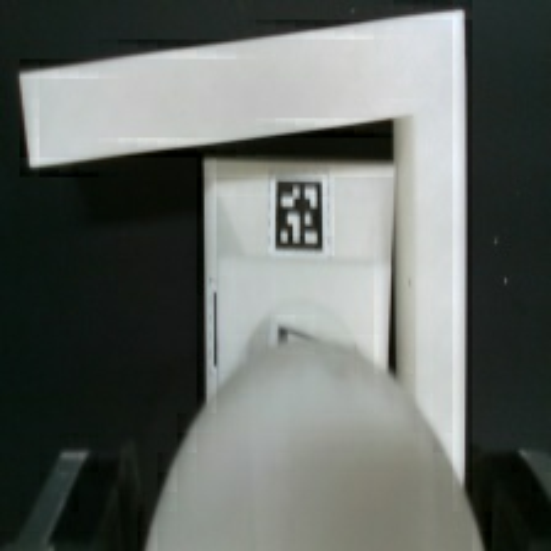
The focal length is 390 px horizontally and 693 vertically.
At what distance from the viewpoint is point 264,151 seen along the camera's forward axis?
0.542ft

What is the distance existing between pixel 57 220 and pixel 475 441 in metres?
0.208

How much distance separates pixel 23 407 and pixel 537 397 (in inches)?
9.86

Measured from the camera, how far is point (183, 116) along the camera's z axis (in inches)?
5.77

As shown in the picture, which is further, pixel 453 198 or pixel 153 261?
pixel 153 261

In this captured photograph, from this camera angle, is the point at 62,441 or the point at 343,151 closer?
the point at 343,151

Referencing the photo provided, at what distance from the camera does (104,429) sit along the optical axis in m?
0.194

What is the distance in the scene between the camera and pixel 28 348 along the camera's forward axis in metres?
0.191

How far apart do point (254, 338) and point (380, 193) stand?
70mm

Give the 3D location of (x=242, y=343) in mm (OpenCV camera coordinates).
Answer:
(-12, 13, 122)

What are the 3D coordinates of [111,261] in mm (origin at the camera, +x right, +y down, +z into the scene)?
(-79, -2, 185)

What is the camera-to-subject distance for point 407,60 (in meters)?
0.144

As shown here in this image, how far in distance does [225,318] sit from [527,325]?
0.146 metres

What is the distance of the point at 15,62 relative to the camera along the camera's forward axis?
0.176m

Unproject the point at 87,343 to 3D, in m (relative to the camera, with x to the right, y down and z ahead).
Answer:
(-0.093, 0.020, 0.190)

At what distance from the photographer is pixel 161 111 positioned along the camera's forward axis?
0.481 ft

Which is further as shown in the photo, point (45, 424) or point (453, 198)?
point (45, 424)

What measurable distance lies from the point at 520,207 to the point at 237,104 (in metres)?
0.130

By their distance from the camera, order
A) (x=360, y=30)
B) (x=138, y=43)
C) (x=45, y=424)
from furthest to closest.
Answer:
1. (x=45, y=424)
2. (x=138, y=43)
3. (x=360, y=30)

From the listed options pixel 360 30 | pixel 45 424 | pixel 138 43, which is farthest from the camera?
pixel 45 424

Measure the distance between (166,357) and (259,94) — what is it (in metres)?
0.089

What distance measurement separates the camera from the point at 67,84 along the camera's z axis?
0.482ft

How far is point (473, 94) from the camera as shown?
0.565ft
